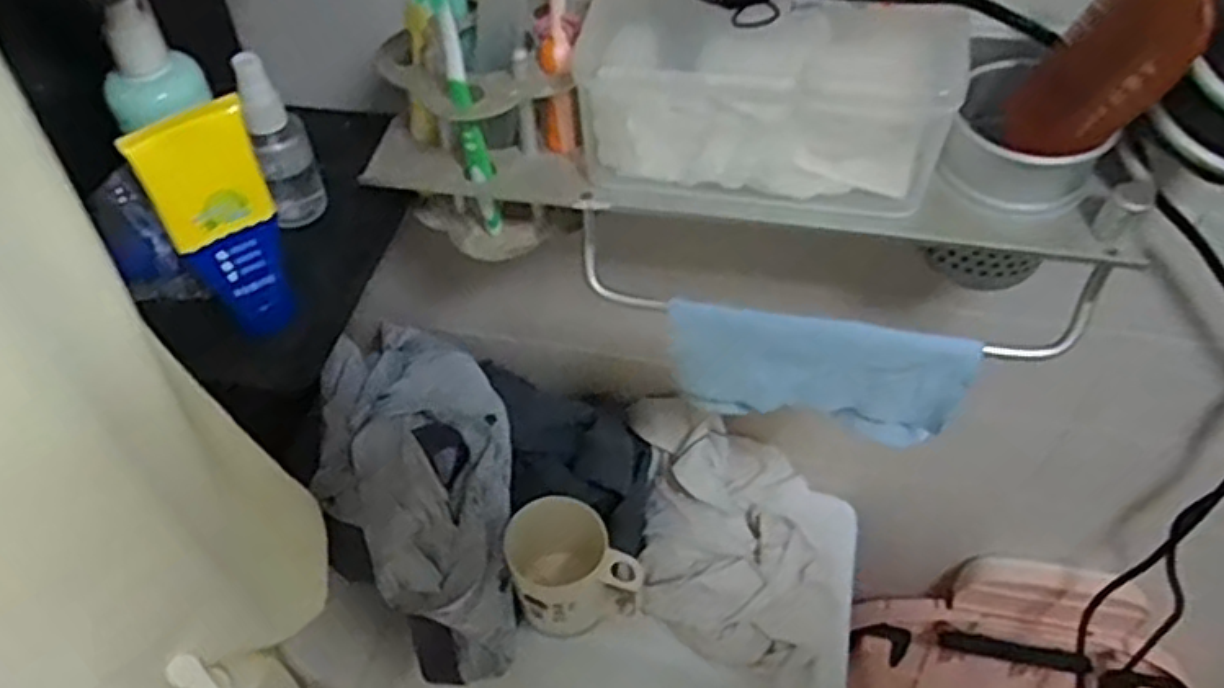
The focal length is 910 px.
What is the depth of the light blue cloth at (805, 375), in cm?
51.4
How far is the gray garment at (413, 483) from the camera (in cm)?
75.2
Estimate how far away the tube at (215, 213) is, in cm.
44.3
